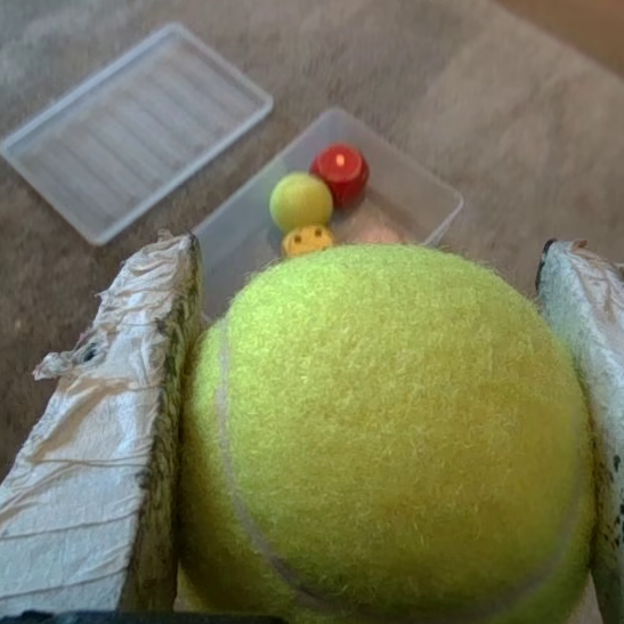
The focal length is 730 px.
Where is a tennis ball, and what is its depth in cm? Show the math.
Pixel: (299, 193)
Opposite edges: (270, 207), (330, 193)
Span in the image = √((330 - 270)² + (207 - 193)²) = 62 px
Actual span ≈ 6.4 cm
Depth = focal length · actual span / span in the image = 730 · 6.4 / 62 = 75.4 cm
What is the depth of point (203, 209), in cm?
81.7
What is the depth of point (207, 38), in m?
0.915
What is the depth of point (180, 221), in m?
0.795
